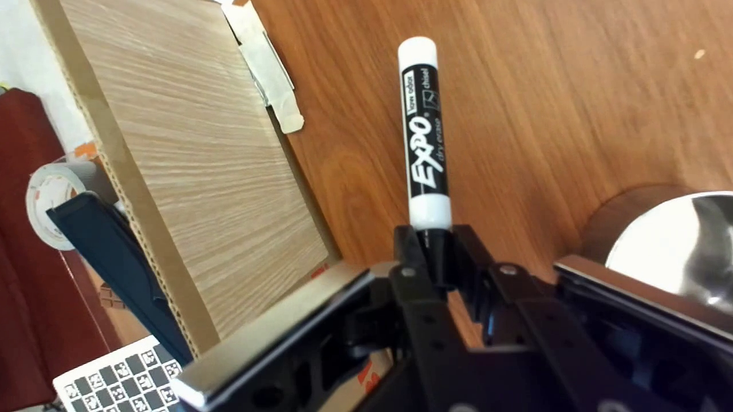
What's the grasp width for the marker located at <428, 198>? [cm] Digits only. 1.7
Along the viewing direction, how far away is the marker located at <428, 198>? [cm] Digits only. 17.4
